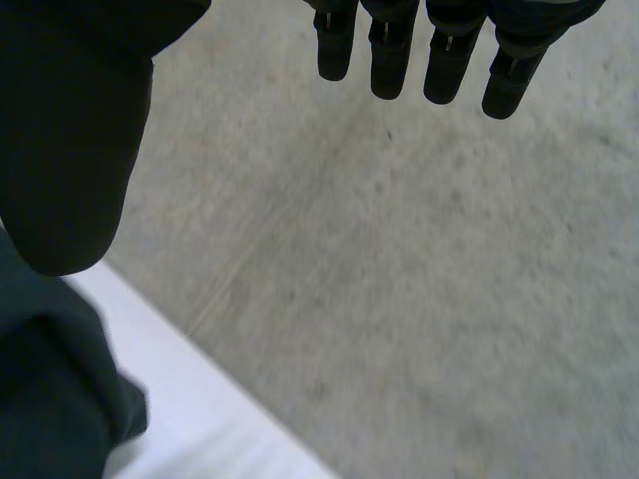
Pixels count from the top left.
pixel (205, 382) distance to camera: 52.7 cm
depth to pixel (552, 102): 51.8 cm
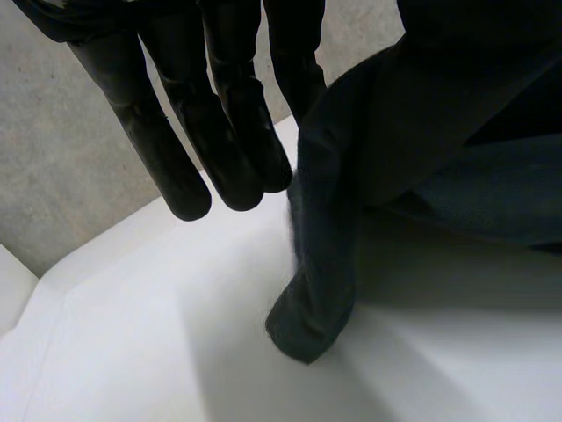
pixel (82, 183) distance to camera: 53.0 cm
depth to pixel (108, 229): 56.3 cm
